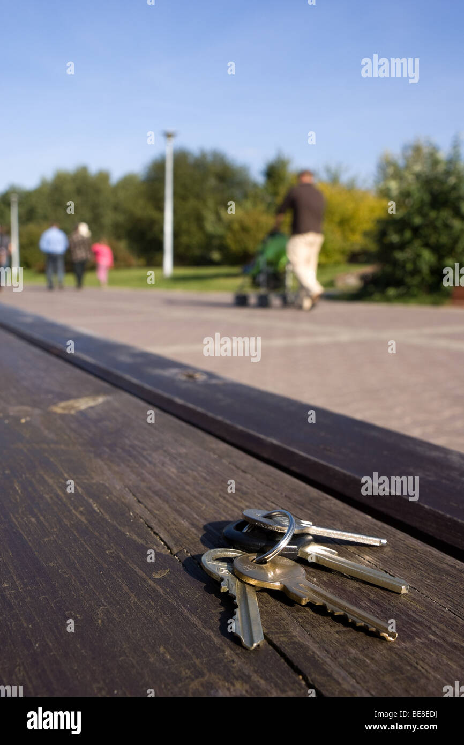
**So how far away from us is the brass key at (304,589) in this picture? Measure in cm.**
Approx. 34.3 cm.

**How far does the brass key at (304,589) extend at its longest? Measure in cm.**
Approx. 6.1 cm.

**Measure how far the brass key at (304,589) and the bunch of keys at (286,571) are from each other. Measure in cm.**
Approx. 0.9 cm.

